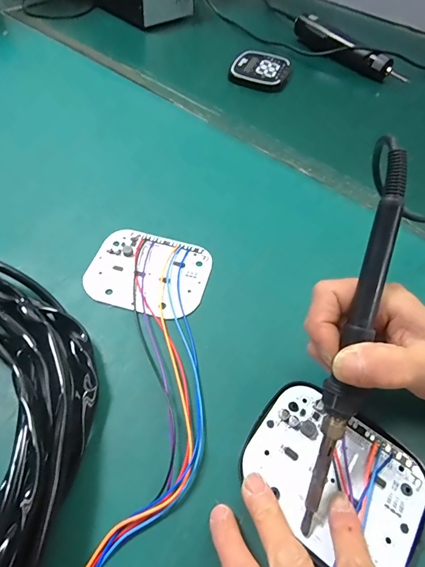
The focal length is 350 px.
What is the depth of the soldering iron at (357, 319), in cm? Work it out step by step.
Edges: (398, 146), (308, 535)
Real span parallel to the image plane ≈ 22.0 cm
Span in the image = sqrt((398 - 308)^2 + (535 - 146)^2) = 399 px
Distance = focal length * real span / span in the image = 350 * 22.0 / 399 = 19.3 cm
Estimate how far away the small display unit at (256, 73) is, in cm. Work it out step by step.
Edges: (231, 64), (290, 77)
Real span parallel to the image plane ≈ 9.5 cm
Span in the image = sqrt((290 - 231)^2 + (77 - 64)^2) = 60 px
Distance = focal length * real span / span in the image = 350 * 9.5 / 60 = 55.4 cm
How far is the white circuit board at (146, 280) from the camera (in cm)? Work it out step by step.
Edges: (92, 260), (205, 288)
Real span parallel to the image plane ≈ 10.4 cm
Span in the image = sqrt((205 - 92)^2 + (288 - 260)^2) = 116 px
Distance = focal length * real span / span in the image = 350 * 10.4 / 116 = 31.4 cm
